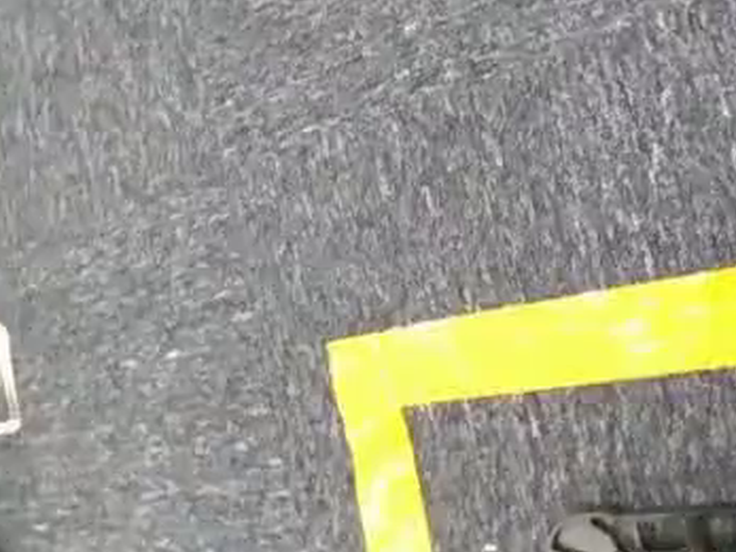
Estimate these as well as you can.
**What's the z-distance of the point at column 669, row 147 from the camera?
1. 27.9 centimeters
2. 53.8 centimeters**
2

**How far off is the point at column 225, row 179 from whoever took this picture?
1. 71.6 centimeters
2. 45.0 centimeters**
1

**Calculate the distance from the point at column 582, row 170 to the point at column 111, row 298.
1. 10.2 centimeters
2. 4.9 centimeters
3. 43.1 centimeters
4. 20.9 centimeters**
3

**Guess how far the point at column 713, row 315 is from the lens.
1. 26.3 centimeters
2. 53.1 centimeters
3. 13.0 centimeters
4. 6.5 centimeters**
2

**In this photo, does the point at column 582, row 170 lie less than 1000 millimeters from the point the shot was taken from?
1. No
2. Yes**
2

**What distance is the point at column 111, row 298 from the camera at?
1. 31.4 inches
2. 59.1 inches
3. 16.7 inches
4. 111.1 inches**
1

